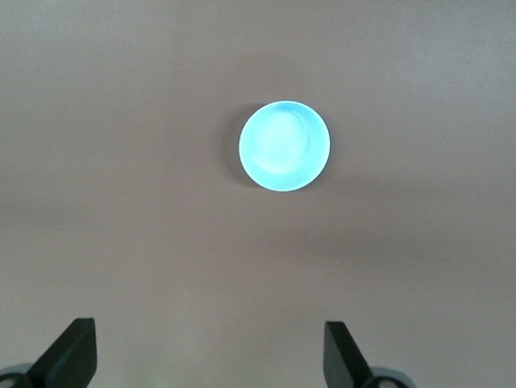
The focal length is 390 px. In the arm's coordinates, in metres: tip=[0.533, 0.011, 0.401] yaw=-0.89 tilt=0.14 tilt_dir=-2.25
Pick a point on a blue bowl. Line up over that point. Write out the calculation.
Blue bowl: at (284, 144)
Spot straight below the gripper: (219, 158)
Error right in the image ≈ 0.091 m
Error up in the image ≈ 0.019 m
Image right, in the arm's axes = (cos(yaw), sin(yaw)) = (cos(-0.89), sin(-0.89)) = (0.629, -0.777)
Image up, in the arm's axes = (-sin(yaw), cos(yaw)) = (0.777, 0.629)
Move = error right · image right + error up · image up = 0.091 · (0.629, -0.777) + 0.019 · (0.777, 0.629) = (0.072, -0.059) m
Target = tip + move = (0.533, 0.011) + (0.072, -0.059) = (0.605, -0.048) m
Length of the move = √(0.072² + (-0.059)²) = 0.093 m
Lined up before the move (within 0.02 m)? 0.093 ≥ 0.02, so no
